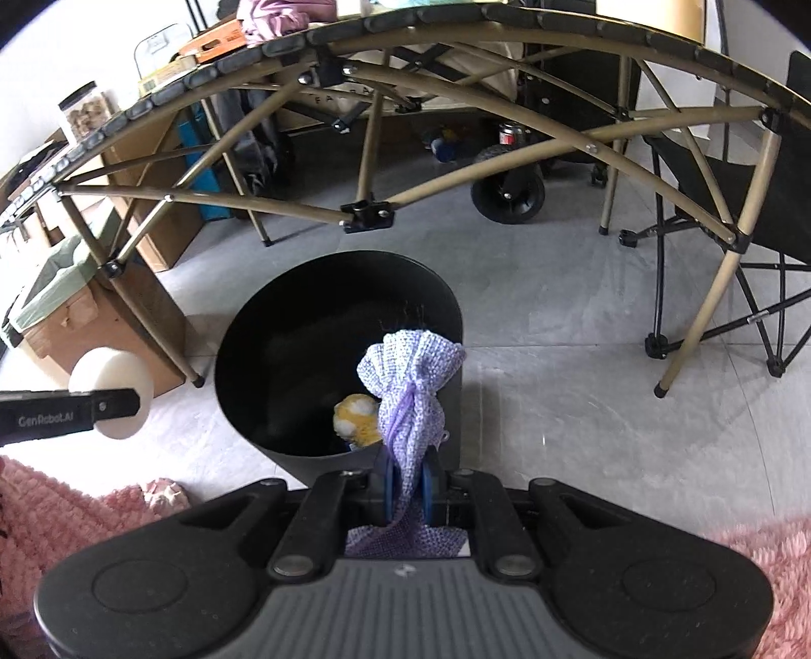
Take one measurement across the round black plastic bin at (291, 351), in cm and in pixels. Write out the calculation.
Actual size ≈ 23.0 cm
Edge pixels: (260, 450), (401, 256)
Apparent size = √((401 - 260)² + (450 - 256)²) = 240 px
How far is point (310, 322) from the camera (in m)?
0.416
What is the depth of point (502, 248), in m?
0.756
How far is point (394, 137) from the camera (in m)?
1.161
